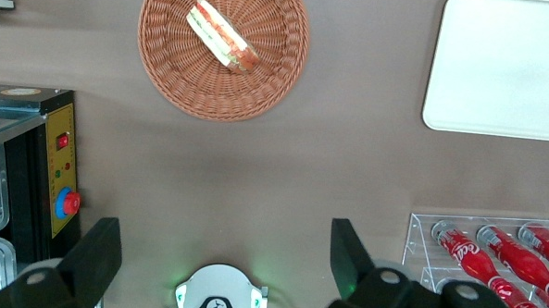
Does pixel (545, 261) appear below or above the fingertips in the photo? Below
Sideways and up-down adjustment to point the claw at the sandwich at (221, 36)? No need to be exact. Left by 1 inch, up by 4 inches
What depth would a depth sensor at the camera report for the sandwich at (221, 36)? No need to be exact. Approximately 22 inches
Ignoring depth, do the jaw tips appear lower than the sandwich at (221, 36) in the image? Yes
